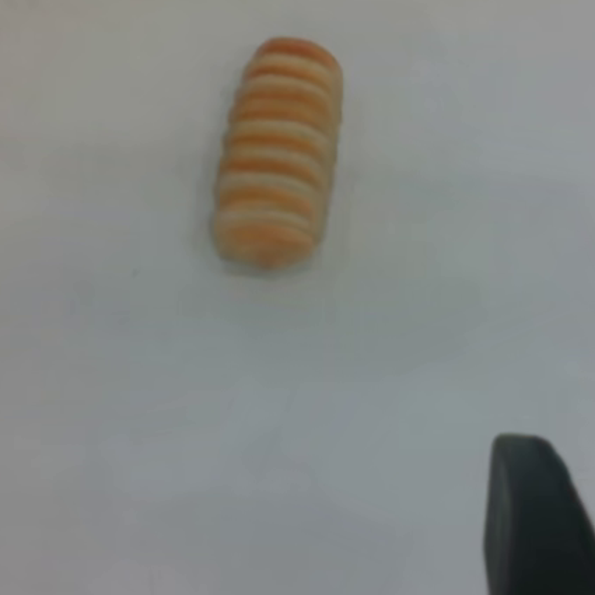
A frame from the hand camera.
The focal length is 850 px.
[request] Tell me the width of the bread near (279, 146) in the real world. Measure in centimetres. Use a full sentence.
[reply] The bread near (279, 146) is roughly 6.1 cm across.
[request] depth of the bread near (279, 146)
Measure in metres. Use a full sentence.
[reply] In camera coordinates, the bread near (279, 146) has a depth of 0.460 m.
